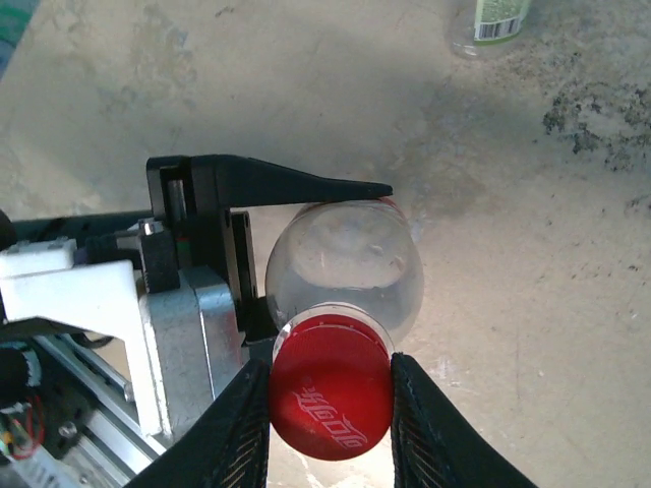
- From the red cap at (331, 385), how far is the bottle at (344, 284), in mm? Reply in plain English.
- 74 millimetres
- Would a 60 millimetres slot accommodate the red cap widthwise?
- Yes.
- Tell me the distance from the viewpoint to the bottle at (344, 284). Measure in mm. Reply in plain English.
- The depth is 158 millimetres.
